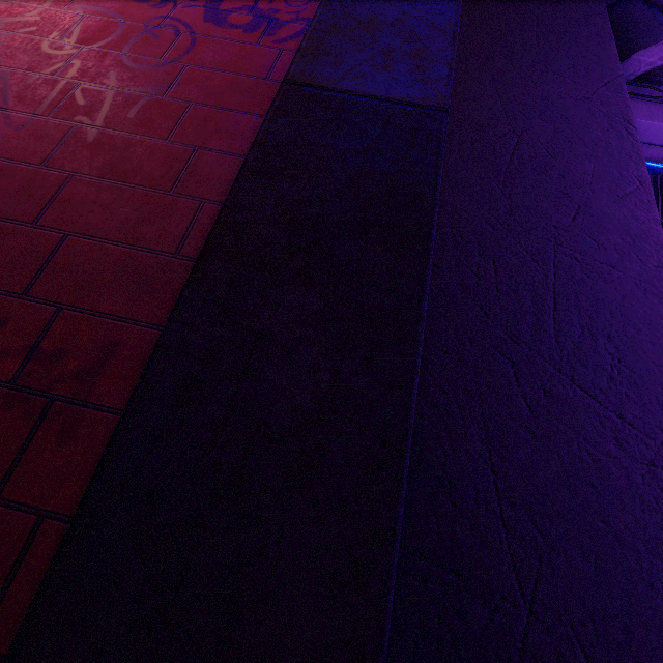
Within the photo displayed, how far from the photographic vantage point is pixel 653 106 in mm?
6434

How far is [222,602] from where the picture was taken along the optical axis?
1.18 meters

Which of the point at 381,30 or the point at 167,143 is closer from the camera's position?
the point at 167,143

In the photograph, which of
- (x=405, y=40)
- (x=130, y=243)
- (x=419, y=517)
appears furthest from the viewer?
(x=405, y=40)

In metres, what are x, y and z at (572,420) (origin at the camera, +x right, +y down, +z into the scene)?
(1.96, 0.72, 2.70)

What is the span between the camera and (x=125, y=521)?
127 centimetres

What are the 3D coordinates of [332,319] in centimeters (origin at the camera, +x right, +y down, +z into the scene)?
(0, -6, 166)

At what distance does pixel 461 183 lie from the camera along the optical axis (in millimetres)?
3754

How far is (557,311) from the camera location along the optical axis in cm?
312

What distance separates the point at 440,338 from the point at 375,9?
9.74 ft

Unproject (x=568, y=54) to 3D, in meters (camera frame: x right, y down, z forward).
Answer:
(3.55, -4.16, 4.97)

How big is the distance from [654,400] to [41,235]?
15.8ft

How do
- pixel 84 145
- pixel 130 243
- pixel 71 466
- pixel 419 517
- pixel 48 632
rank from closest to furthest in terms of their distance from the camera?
pixel 48 632 < pixel 71 466 < pixel 130 243 < pixel 419 517 < pixel 84 145

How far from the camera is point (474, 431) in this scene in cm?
263

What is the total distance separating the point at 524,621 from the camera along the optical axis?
2146mm

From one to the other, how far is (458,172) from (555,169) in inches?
47.0

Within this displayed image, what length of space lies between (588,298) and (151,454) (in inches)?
149

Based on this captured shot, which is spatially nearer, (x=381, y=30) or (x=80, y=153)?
(x=80, y=153)

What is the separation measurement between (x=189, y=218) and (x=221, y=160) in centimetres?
60

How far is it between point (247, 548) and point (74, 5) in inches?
202

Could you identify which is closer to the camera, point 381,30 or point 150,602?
point 150,602

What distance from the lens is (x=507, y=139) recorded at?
13.5ft

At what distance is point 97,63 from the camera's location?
2.96m
